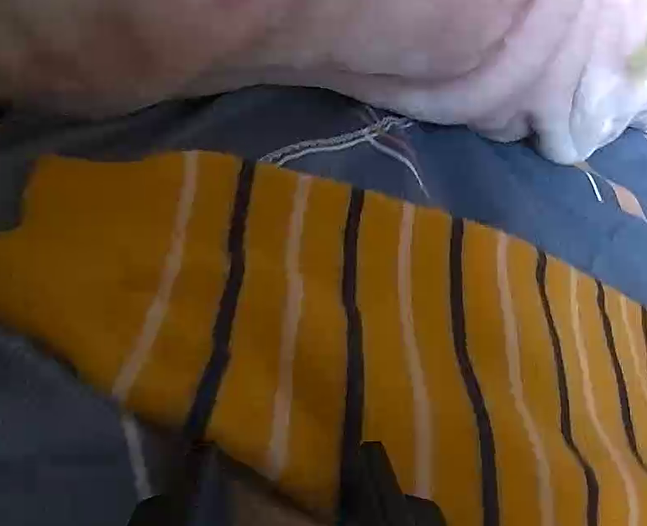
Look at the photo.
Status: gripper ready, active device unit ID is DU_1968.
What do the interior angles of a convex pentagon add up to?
540 degrees
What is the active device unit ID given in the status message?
The active device unit ID is DU_1968.
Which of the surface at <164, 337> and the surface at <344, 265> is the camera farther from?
surface at <344, 265>
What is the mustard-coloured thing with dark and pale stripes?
It is a piece of striped cloth that looks like part of a garment.
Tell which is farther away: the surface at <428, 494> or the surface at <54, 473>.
surface at <428, 494>
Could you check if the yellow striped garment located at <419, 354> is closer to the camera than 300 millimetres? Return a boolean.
true
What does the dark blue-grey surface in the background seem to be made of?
Fabric or cloth
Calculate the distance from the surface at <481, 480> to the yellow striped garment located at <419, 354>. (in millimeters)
42
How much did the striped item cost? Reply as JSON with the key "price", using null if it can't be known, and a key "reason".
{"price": null, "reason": "The photo does not show what the item cost."}
